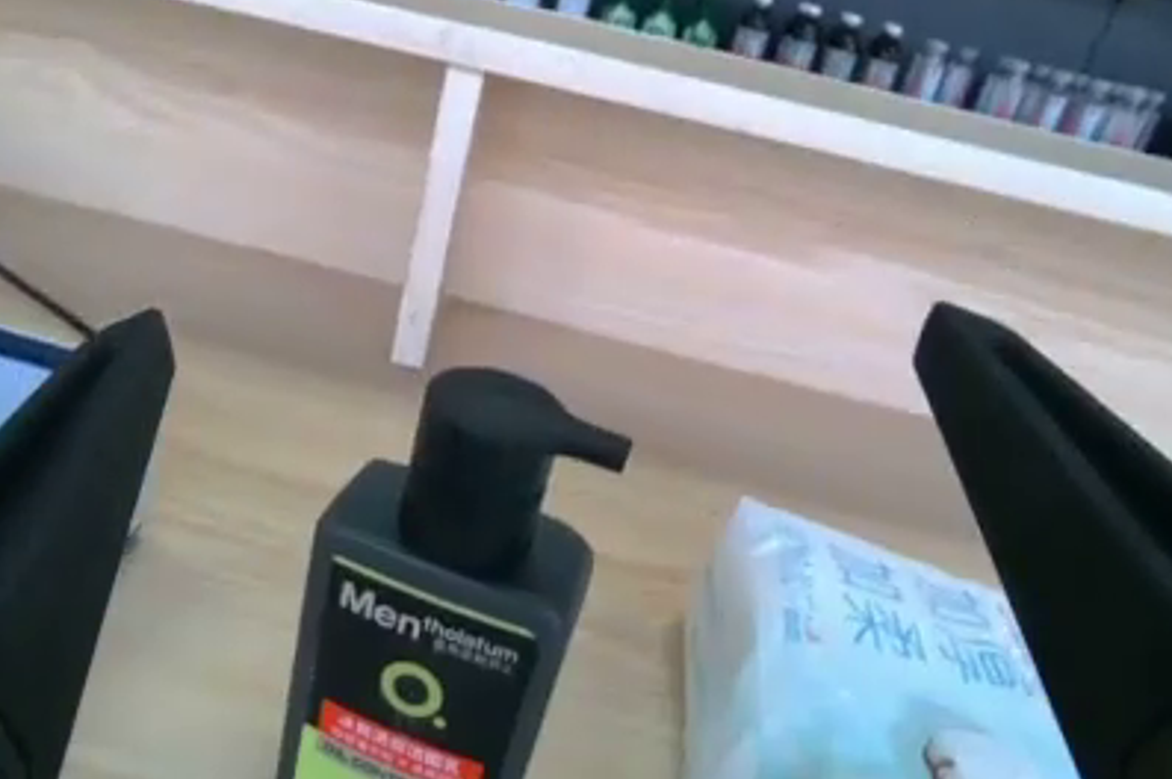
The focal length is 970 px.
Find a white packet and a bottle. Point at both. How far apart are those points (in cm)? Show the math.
White packet: pixel (875, 748), depth ≈ 23.4 cm
Bottle: pixel (447, 570), depth ≈ 20.2 cm
Difference in the image plane ≈ 11.4 cm
Depth difference = 23.4 - 20.2 = 3.2 cm
Distance = sqrt(difference in the image plane^2 + depth difference^2) = sqrt(11.4^2 + 3.2^2) = 11.8 cm
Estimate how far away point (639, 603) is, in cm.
37.6
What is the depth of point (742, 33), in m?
1.787
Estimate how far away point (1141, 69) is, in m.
1.837
